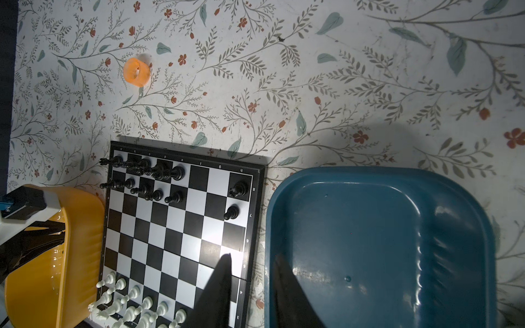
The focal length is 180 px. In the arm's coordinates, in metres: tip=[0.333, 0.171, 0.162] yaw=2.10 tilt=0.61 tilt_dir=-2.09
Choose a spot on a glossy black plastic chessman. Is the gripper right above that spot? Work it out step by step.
Glossy black plastic chessman: at (239, 189)
Spot straight below the gripper: (288, 210)
Gap right in the picture: about -0.059 m
Gap up in the picture: about 0.023 m
Picture right, in the arm's axes = (cos(yaw), sin(yaw)) = (cos(2.10), sin(2.10)) = (-0.505, 0.863)
Picture up, in the arm's axes = (-sin(yaw), cos(yaw)) = (-0.863, -0.505)
Move = gap right * picture right + gap up * picture up = -0.059 * (-0.505, 0.863) + 0.023 * (-0.863, -0.505) = (0.010, -0.063) m
Goal = tip + move = (0.333, 0.171) + (0.010, -0.063) = (0.343, 0.108) m
Length of the move = sqrt(0.010^2 + (-0.063)^2) = 0.064 m
Lined up (within 0.02 m)? 0.064 >= 0.02, so no
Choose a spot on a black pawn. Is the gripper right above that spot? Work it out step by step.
Black pawn: at (232, 213)
Spot straight below the gripper: (288, 210)
Gap right in the picture: about -0.069 m
Gap up in the picture: about -0.006 m
Picture right, in the arm's axes = (cos(yaw), sin(yaw)) = (cos(2.10), sin(2.10)) = (-0.505, 0.863)
Picture up, in the arm's axes = (-sin(yaw), cos(yaw)) = (-0.863, -0.505)
Move = gap right * picture right + gap up * picture up = -0.069 * (-0.505, 0.863) + (-0.006) * (-0.863, -0.505) = (0.040, -0.057) m
Goal = tip + move = (0.333, 0.171) + (0.040, -0.057) = (0.373, 0.114) m
Length of the move = sqrt(0.040^2 + (-0.057)^2) = 0.070 m
Lined up (within 0.02 m)? 0.070 >= 0.02, so no
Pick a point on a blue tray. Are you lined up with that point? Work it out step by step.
Blue tray: at (389, 229)
Spot straight below the gripper: (288, 210)
Gap right in the picture: about 0.107 m
Gap up in the picture: about -0.015 m
Picture right, in the arm's axes = (cos(yaw), sin(yaw)) = (cos(2.10), sin(2.10)) = (-0.505, 0.863)
Picture up, in the arm's axes = (-sin(yaw), cos(yaw)) = (-0.863, -0.505)
Move = gap right * picture right + gap up * picture up = 0.107 * (-0.505, 0.863) + (-0.015) * (-0.863, -0.505) = (-0.041, 0.100) m
Goal = tip + move = (0.333, 0.171) + (-0.041, 0.100) = (0.292, 0.271) m
Length of the move = sqrt((-0.041)^2 + 0.100^2) = 0.108 m
Lined up (within 0.02 m)? 0.108 >= 0.02, so no
